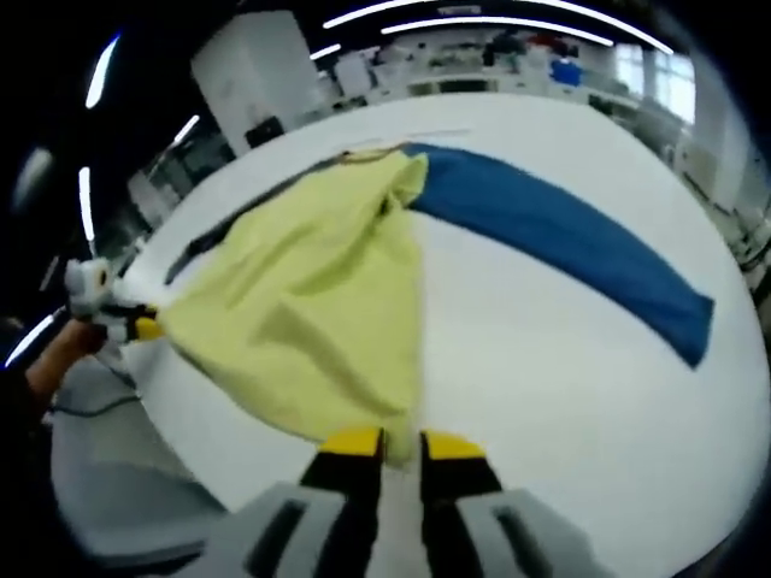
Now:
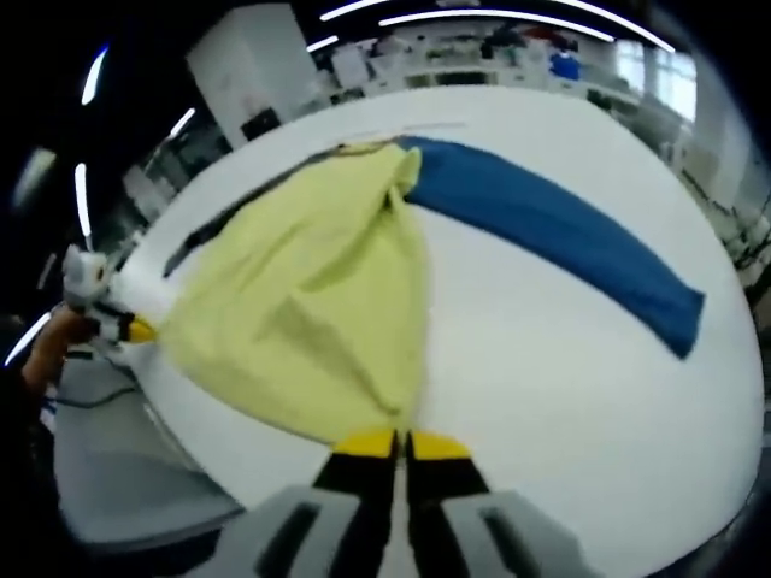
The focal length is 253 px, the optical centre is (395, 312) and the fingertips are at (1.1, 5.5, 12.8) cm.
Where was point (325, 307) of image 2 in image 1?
[318, 311]
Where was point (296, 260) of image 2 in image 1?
[291, 266]
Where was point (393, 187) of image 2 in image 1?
[391, 194]
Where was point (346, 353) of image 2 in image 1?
[340, 356]
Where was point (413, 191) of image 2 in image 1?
[418, 198]
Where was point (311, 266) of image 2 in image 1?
[304, 271]
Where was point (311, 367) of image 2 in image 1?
[307, 370]
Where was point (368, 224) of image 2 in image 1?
[364, 231]
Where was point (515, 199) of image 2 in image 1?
[523, 206]
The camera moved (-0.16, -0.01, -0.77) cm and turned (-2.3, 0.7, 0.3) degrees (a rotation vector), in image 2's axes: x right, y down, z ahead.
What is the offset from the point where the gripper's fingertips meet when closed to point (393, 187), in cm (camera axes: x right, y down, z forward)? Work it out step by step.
In image 1: (391, 194)
Lens distortion: small
Corrected for the turn = (391, 194) rotated by (2.3, -0.7, -0.3) degrees = (387, 181)
Shift in x = 387 - 393 = -6 px, too small to triangulate
Depth ≈ 23.0 cm
Right of the camera ≈ -0.3 cm
Down from the camera ≈ -12.5 cm
From the fingertips = (right, down, depth) - fingertips = (-0.3, -12.5, 23.0) - (1.1, 5.5, 12.8) = (-1.4, -18.0, 10.2) cm
Between the fingers? no
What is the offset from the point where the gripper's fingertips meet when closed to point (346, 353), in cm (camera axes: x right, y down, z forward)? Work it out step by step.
In image 1: (340, 356)
Lens distortion: small
Corrected for the turn = (340, 356) rotated by (2.3, -0.7, -0.3) degrees = (337, 346)
Shift in x = 337 - 346 = -9 px, too small to triangulate
Depth ≈ 14.3 cm
Right of the camera ≈ -2.9 cm
Down from the camera ≈ 2.4 cm
From the fingertips = (right, down, depth) - fingertips = (-2.9, 2.4, 14.3) - (1.1, 5.5, 12.8) = (-4.0, -3.1, 1.5) cm
Between the fingers? no
